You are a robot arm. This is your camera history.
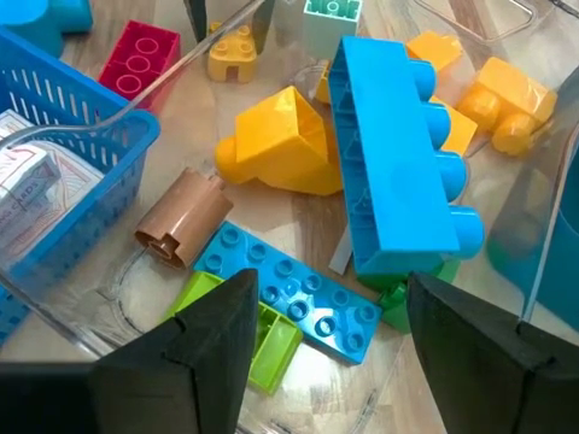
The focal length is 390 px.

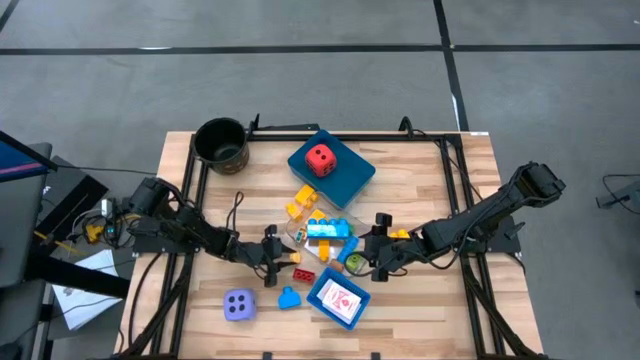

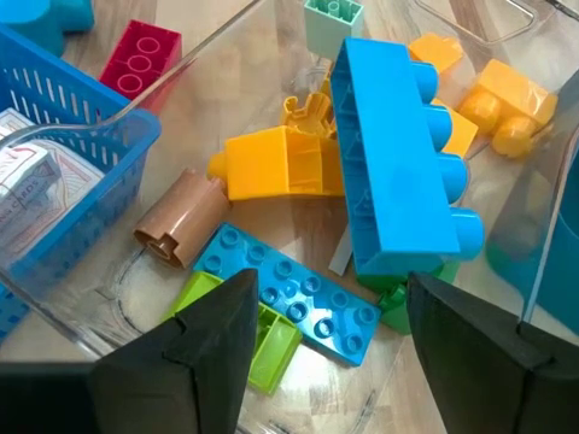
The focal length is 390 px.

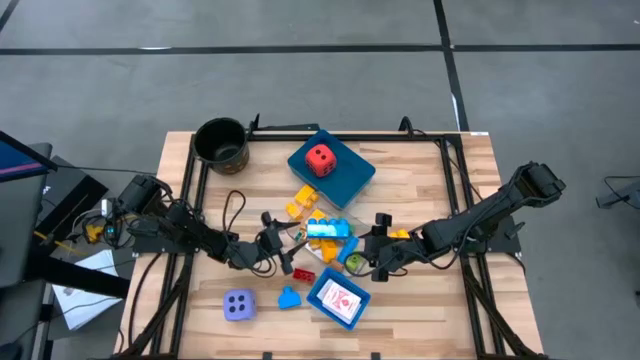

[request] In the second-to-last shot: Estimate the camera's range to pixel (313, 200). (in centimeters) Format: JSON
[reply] {"answer_cm": 24.3}
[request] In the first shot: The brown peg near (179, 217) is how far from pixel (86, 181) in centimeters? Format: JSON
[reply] {"answer_cm": 5.3}
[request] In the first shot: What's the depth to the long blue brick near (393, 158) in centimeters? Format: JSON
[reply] {"answer_cm": 18.5}
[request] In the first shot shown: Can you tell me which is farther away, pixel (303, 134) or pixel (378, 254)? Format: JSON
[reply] {"answer": "pixel (303, 134)"}
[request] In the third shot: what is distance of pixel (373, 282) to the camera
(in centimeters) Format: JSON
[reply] {"answer_cm": 21.4}
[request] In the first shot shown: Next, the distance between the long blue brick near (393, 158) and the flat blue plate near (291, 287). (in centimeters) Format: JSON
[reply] {"answer_cm": 8.2}
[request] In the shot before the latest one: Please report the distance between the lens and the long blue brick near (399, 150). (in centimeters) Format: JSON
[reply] {"answer_cm": 18.8}
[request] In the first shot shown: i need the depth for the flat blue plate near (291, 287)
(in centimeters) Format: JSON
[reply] {"answer_cm": 20.1}
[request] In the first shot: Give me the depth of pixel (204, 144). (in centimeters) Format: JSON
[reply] {"answer_cm": 24.4}
